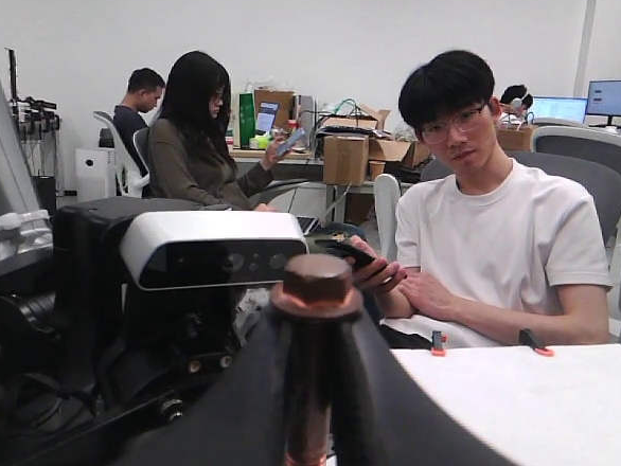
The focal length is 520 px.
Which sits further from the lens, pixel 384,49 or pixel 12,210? pixel 384,49
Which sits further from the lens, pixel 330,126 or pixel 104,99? pixel 104,99
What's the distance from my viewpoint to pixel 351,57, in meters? 3.39
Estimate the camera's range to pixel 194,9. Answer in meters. 3.23
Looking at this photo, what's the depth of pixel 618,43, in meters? 3.57
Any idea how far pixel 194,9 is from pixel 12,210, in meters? 3.31
